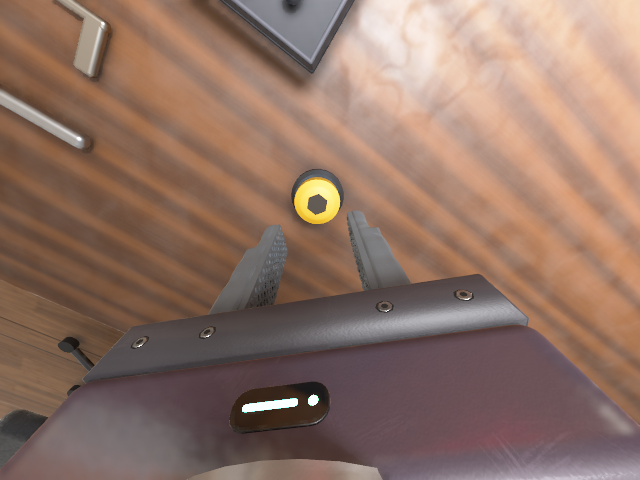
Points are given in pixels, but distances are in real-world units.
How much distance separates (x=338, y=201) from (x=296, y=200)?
0.044m

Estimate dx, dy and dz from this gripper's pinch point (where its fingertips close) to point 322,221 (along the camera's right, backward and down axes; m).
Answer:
(0.006, -0.081, -0.015)

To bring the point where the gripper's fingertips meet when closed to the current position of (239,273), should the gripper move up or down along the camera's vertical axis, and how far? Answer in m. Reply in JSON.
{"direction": "down", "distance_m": 0.022}

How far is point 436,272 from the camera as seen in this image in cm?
33.3

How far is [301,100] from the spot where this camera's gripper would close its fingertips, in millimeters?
151

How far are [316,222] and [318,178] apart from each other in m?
0.046

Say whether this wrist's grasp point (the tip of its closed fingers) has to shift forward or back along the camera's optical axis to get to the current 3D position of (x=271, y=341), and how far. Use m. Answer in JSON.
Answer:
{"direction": "back", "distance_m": 0.122}

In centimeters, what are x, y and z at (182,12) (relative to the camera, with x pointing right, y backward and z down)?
(-12.3, -22.3, -20.3)

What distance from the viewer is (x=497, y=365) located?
46mm

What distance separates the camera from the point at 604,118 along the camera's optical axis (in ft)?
0.842

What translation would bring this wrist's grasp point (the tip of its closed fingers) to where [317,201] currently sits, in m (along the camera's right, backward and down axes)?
(0.000, -0.067, -0.034)

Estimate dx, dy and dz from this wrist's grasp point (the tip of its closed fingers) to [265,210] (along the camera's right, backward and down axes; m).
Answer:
(-0.062, -0.113, -0.030)

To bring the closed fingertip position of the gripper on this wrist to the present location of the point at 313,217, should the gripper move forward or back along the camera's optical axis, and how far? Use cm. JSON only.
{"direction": "forward", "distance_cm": 7.6}

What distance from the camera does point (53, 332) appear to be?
53.41 inches

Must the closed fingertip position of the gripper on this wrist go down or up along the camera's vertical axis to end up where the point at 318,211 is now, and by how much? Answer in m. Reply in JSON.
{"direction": "up", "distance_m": 0.024}

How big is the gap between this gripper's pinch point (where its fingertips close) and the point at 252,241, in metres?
0.154

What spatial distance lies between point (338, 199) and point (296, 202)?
0.044 m

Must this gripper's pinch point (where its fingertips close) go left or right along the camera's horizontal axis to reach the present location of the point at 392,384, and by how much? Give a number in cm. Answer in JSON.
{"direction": "right", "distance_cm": 1.6}

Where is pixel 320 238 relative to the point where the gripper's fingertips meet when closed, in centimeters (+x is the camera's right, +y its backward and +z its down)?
(0.3, -12.7, 0.3)

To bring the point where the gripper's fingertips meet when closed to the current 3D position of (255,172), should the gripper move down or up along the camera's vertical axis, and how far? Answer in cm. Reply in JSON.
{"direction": "up", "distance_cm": 7.1}
